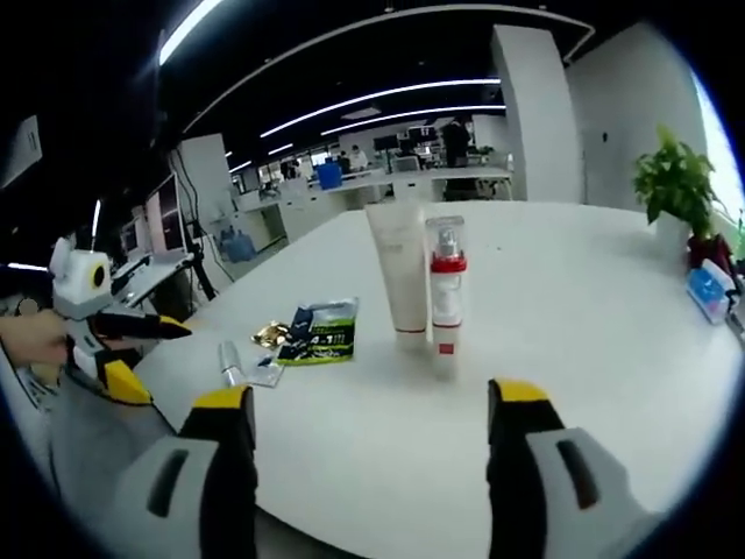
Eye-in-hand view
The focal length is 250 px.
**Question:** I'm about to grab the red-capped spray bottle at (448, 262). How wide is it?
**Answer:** 0.030 metres

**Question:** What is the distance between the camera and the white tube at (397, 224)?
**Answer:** 0.240 metres

